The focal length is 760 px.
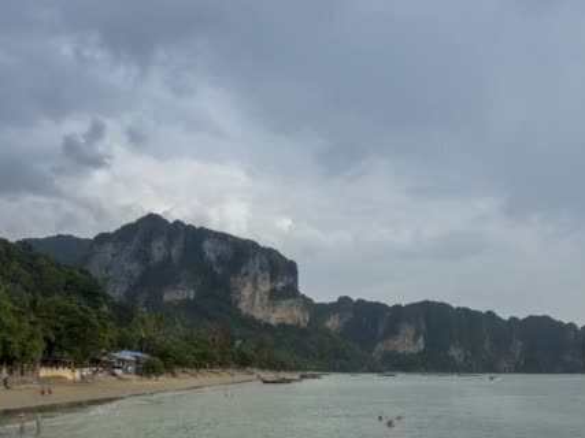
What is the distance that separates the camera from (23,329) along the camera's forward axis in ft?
241

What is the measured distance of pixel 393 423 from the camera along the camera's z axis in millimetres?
54686

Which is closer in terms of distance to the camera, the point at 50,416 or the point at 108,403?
the point at 50,416

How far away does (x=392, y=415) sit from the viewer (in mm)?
65086

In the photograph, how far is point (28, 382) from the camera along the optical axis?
73.4 m

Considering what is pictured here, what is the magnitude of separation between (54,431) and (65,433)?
36.1 inches

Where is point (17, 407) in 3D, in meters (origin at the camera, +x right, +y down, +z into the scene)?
(-21.13, 14.46, 58.10)

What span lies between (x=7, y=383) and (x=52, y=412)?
1435cm

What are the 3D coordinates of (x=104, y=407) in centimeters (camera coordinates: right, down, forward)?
(-1588, 1594, 6404)

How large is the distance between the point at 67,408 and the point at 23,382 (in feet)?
46.7

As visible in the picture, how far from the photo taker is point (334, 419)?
198ft

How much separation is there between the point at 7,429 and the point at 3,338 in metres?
28.7

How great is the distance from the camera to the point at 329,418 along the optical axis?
61.5 metres

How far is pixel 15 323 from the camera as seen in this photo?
2807 inches

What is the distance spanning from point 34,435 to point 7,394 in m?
25.0

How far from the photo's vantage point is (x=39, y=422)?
42.4m

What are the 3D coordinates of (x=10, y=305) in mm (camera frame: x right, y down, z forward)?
(-28351, 8739, 76071)

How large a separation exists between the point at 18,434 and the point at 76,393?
3814 cm

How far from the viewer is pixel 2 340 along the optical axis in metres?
68.8
